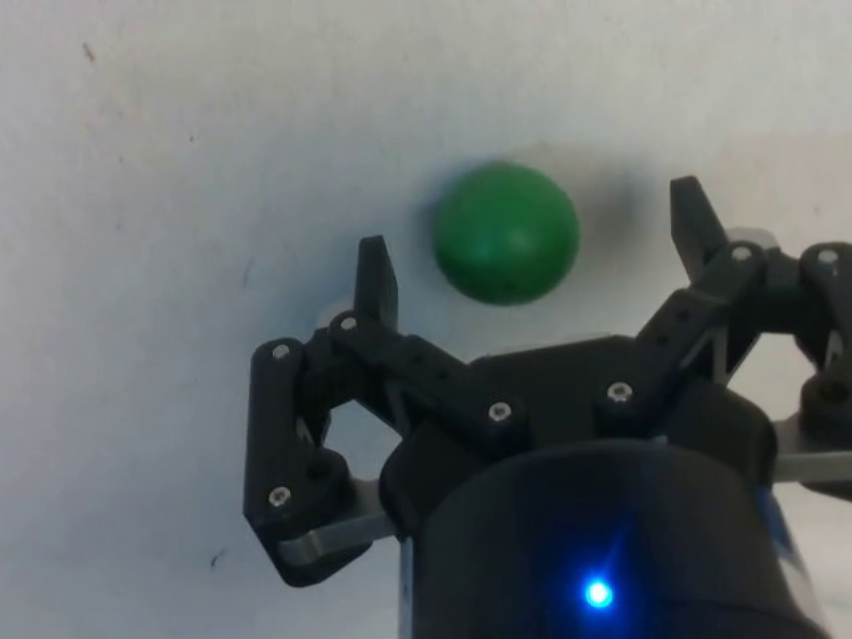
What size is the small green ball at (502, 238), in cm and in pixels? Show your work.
Real span ≈ 4.2 cm
Opposite edges: (455, 286), (556, 185)
Apparent span = √((556 - 455)² + (286 - 185)²) = 143 px
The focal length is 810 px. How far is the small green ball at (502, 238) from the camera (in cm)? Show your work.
Depth = focal length × real span / apparent span = 810 × 4.2 / 143 = 23.8 cm
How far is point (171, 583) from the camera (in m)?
0.402
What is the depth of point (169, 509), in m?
0.362
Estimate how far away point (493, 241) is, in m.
0.230
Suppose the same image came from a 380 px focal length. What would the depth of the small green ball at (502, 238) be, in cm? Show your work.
Depth = focal length × real span / apparent span = 380 × 4.2 / 143 = 11.2 cm
